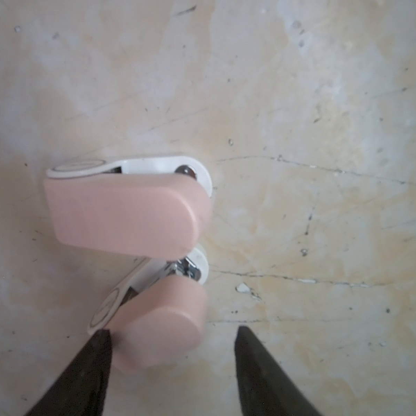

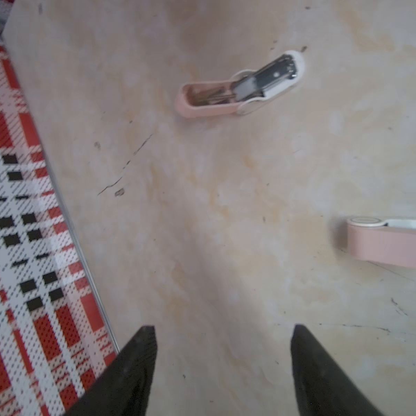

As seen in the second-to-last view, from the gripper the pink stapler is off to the left.
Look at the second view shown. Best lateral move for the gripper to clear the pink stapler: left.
